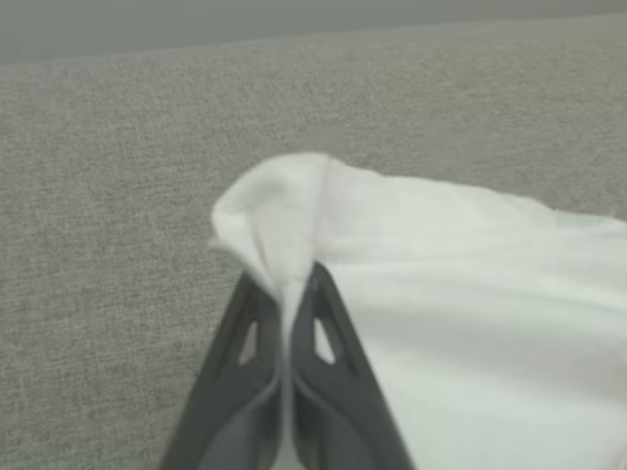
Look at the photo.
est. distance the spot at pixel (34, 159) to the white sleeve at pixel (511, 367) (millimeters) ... 168
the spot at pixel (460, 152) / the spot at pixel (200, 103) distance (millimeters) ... 102
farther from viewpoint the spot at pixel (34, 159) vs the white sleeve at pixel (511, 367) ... spot at pixel (34, 159)
